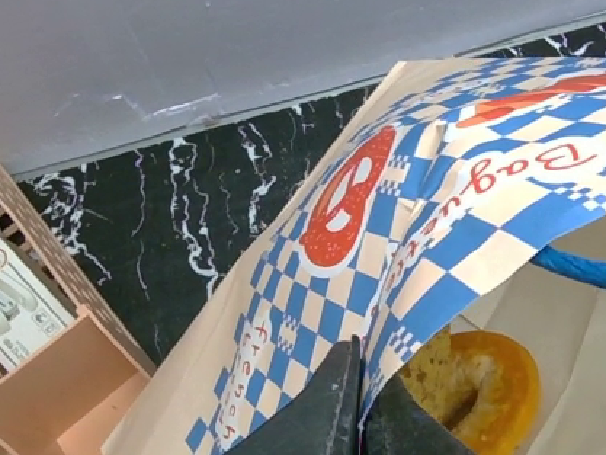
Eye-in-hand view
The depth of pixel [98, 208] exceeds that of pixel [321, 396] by 0.432 m.
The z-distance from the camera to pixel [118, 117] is 0.568 m.
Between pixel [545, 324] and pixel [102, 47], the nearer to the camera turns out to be pixel [545, 324].
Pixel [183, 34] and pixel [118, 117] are 0.100 m apart.
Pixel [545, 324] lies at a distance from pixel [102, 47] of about 0.390 m.
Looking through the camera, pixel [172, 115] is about 0.570 m away.
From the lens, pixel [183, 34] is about 0.517 m away.
